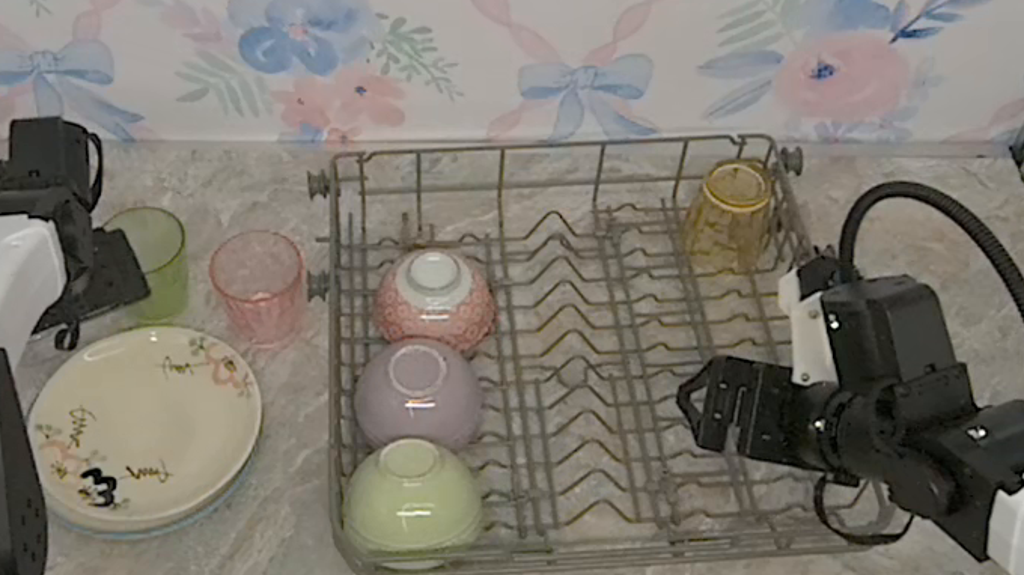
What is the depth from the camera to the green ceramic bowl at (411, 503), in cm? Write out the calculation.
Real size ≈ 10.7 cm
Opposite edges: (411, 434), (411, 572)
Size in pixels = 572 − 434 = 138 px
Focal length ≈ 1120 px
Distance = focal length × real size ÷ size in pixels = 1120 × 10.7 ÷ 138 = 86.8 cm
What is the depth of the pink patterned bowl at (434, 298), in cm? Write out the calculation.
Real size ≈ 10.7 cm
Opposite edges: (376, 290), (491, 306)
Size in pixels = √((491 − 376)² + (306 − 290)²) = 116 px
Distance = focal length × real size ÷ size in pixels = 1120 × 10.7 ÷ 116 = 103.3 cm
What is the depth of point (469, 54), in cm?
117.5
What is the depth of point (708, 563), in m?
0.935
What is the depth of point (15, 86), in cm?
120.1
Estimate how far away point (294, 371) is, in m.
1.051
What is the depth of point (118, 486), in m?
0.937
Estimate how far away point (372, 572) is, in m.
0.879
